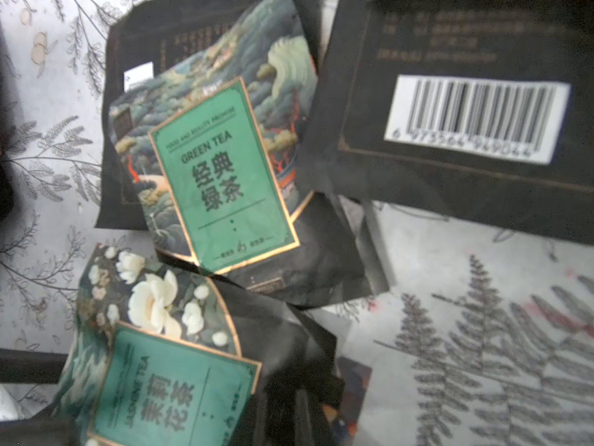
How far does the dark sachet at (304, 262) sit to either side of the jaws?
Right 0.6 centimetres.

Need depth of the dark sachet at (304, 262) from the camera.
9.2 centimetres.

